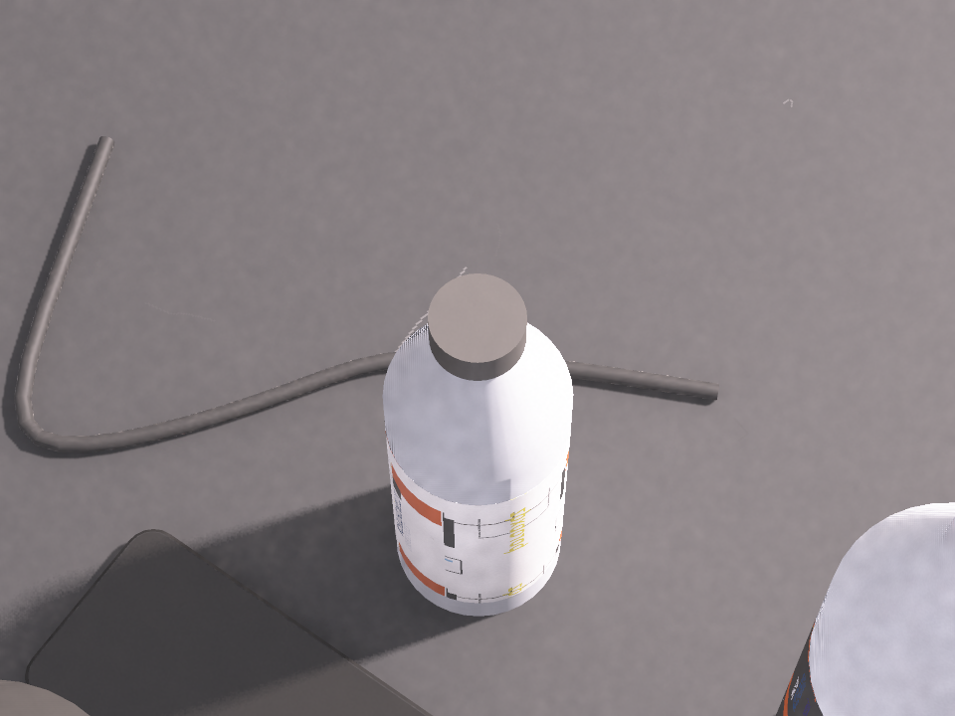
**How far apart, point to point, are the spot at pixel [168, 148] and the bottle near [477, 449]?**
about 0.273 metres

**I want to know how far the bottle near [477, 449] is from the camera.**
about 0.708 metres

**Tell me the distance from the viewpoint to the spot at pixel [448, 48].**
about 0.941 metres

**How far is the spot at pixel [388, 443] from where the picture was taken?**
about 0.743 metres

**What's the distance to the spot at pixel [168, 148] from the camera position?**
about 0.921 metres

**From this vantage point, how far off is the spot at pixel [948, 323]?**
about 0.886 metres

